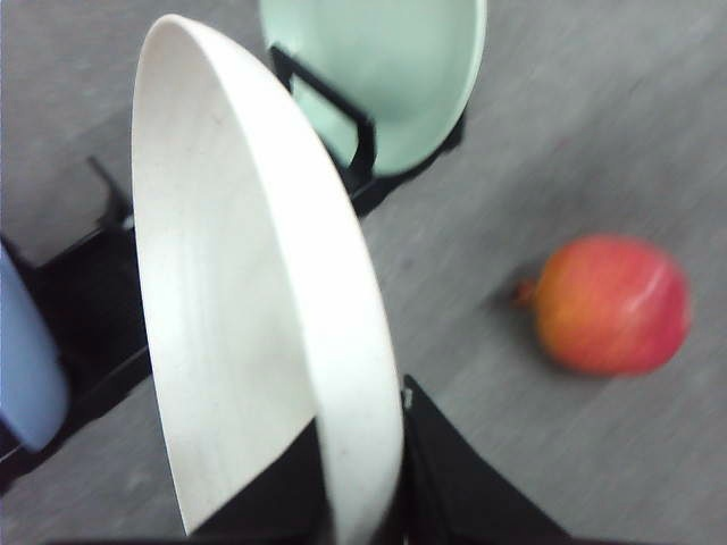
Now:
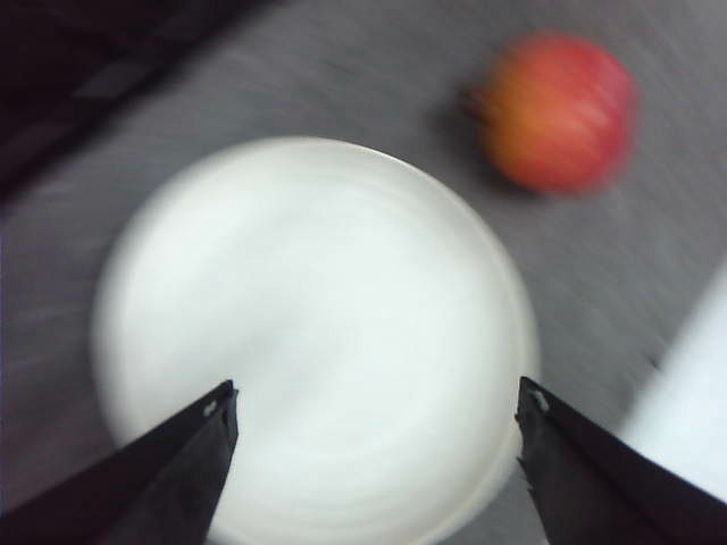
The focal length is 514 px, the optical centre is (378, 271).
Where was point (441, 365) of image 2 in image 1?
out of view
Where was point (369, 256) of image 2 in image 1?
hidden
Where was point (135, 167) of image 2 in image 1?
hidden
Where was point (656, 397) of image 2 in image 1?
out of view
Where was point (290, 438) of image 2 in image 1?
out of view
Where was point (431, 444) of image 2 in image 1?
out of view
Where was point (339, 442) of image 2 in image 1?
out of view
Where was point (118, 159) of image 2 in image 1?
hidden
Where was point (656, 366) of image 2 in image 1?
out of view
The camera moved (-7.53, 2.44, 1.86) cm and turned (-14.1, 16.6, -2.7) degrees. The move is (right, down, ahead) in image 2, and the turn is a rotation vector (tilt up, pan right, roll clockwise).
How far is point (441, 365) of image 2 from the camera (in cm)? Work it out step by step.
In image 1: out of view, so can't triangulate
Depth ~ 28.7 cm
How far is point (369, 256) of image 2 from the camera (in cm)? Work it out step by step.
In image 1: hidden, so can't triangulate
Depth ~ 29.2 cm
